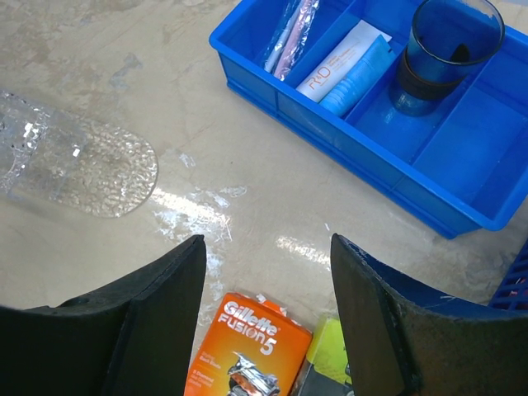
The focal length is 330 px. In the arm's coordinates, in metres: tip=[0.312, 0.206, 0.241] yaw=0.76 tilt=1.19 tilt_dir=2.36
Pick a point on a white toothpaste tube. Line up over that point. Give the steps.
White toothpaste tube: pixel (349, 51)
Where the gripper would land: (287, 281)
Error right in the image ≈ 0.084 m
Error up in the image ≈ 0.274 m
Image right, in the arm's axes = (cos(yaw), sin(yaw)) = (cos(0.76), sin(0.76)) = (0.725, 0.689)
Image up, in the arm's axes = (-sin(yaw), cos(yaw)) = (-0.689, 0.725)
Move = error right × image right + error up × image up = 0.084 × (0.725, 0.689) + 0.274 × (-0.689, 0.725) = (-0.128, 0.257) m
Goal = tip + move = (0.312, 0.206) + (-0.128, 0.257) = (0.184, 0.463) m
Length of the move = √((-0.128)² + 0.257²) = 0.287 m
Already lined up (within 0.02 m)? 0.287 ≥ 0.02, so no
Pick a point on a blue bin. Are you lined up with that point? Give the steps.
Blue bin: pixel (451, 165)
Where the gripper would land: (287, 281)
Error right in the image ≈ 0.197 m
Error up in the image ≈ 0.130 m
Image right, in the arm's axes = (cos(yaw), sin(yaw)) = (cos(0.76), sin(0.76)) = (0.725, 0.689)
Image up, in the arm's axes = (-sin(yaw), cos(yaw)) = (-0.689, 0.725)
Move = error right × image right + error up × image up = 0.197 × (0.725, 0.689) + 0.130 × (-0.689, 0.725) = (0.053, 0.230) m
Goal = tip + move = (0.312, 0.206) + (0.053, 0.230) = (0.365, 0.436) m
Length of the move = √(0.053² + 0.230²) = 0.236 m
Lined up (within 0.02 m)? 0.236 ≥ 0.02, so no
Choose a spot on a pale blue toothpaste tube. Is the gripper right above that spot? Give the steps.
Pale blue toothpaste tube: pixel (380, 55)
Where the gripper would land: (287, 281)
Error right in the image ≈ 0.122 m
Error up in the image ≈ 0.268 m
Image right, in the arm's axes = (cos(yaw), sin(yaw)) = (cos(0.76), sin(0.76)) = (0.725, 0.689)
Image up, in the arm's axes = (-sin(yaw), cos(yaw)) = (-0.689, 0.725)
Move = error right × image right + error up × image up = 0.122 × (0.725, 0.689) + 0.268 × (-0.689, 0.725) = (-0.096, 0.278) m
Goal = tip + move = (0.312, 0.206) + (-0.096, 0.278) = (0.216, 0.484) m
Length of the move = √((-0.096)² + 0.278²) = 0.294 m
Lined up (within 0.02 m)? 0.294 ≥ 0.02, so no
